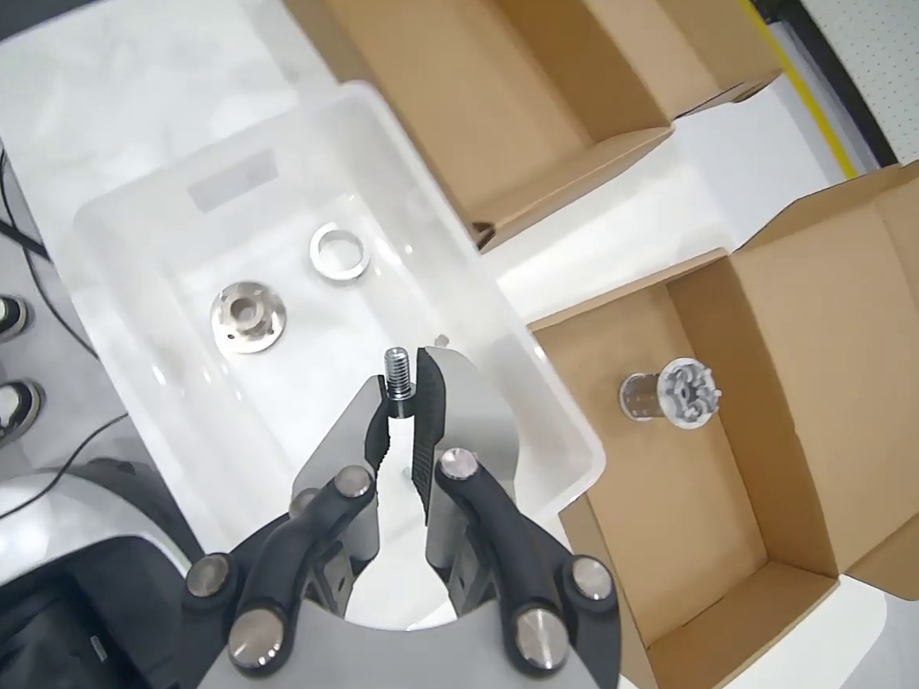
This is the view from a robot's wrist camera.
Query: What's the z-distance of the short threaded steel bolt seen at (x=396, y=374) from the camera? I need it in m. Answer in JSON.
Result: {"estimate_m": 0.115}
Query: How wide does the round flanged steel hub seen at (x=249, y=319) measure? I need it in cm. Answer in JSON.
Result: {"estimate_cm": 5.7}
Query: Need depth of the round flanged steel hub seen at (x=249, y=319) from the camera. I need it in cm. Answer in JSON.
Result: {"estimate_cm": 29.8}
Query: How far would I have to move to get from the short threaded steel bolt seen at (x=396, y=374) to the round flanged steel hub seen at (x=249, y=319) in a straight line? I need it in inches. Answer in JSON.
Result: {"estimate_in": 8.8}
